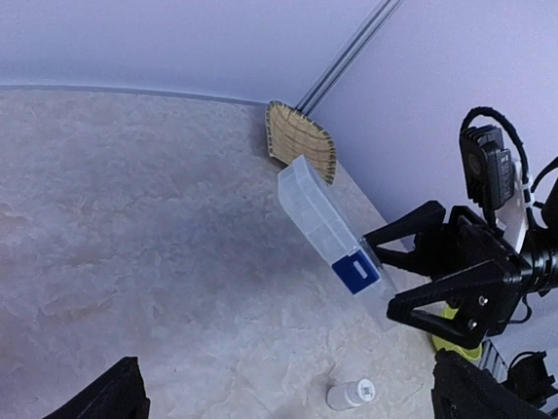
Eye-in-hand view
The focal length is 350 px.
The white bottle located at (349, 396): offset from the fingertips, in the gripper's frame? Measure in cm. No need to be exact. You'd move 7cm to the right, 23cm down and 14cm forward.
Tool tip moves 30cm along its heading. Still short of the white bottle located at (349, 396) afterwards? No
